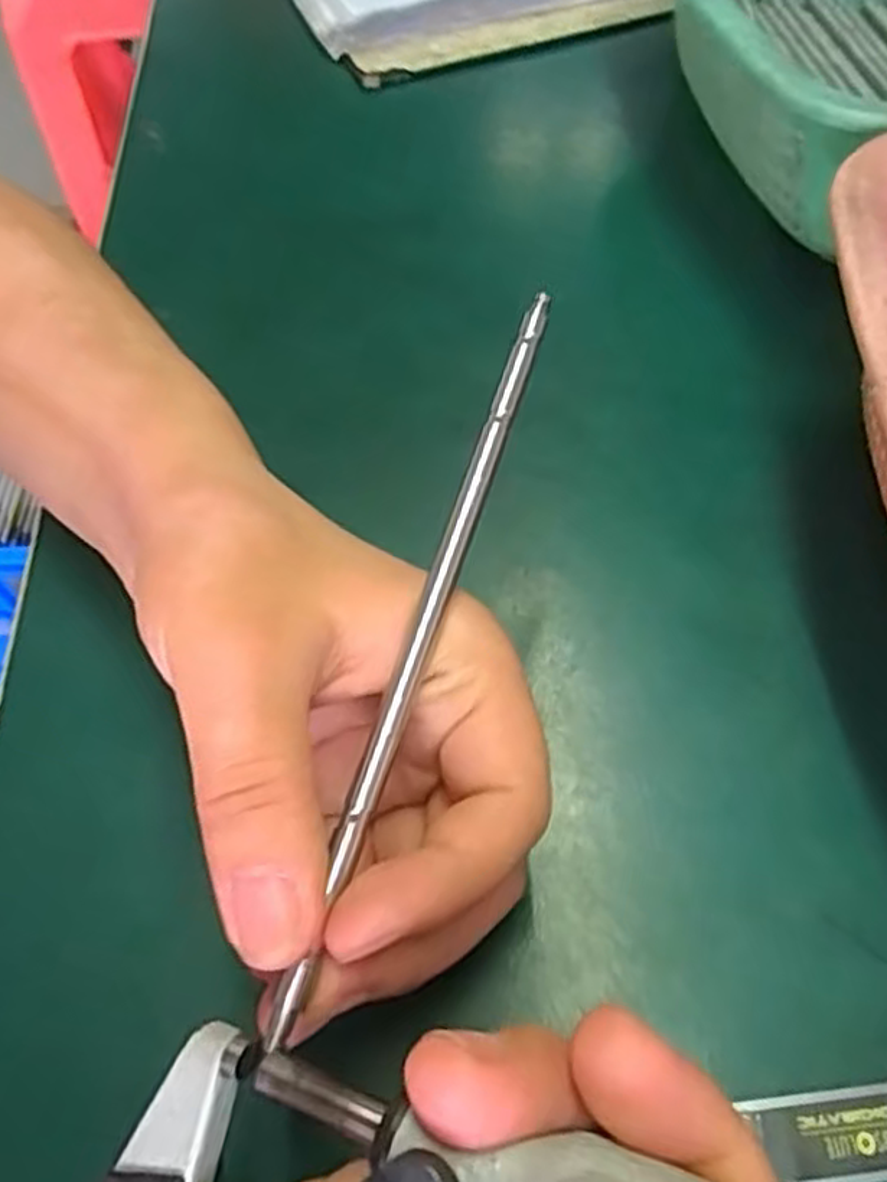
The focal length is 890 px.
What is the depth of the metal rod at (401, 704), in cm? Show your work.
Edge pixels: (548, 306), (268, 1052)
Physical size ≈ 16.2 cm
Apparent size = √((548 − 268)² + (1052 − 306)²) = 797 px
Distance from the camera = focal length × physical size / apparent size = 890 × 16.2 / 797 = 18.1 cm
